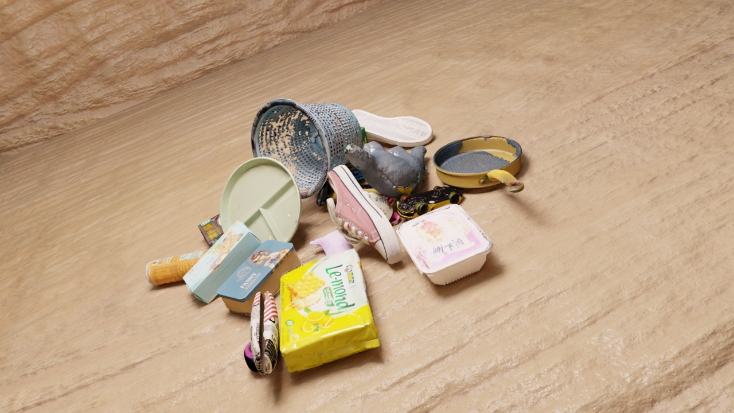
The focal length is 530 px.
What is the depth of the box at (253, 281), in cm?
106.0
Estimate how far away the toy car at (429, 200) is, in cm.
112.0
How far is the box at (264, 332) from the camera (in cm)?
86.9
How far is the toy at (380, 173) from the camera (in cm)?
116.5
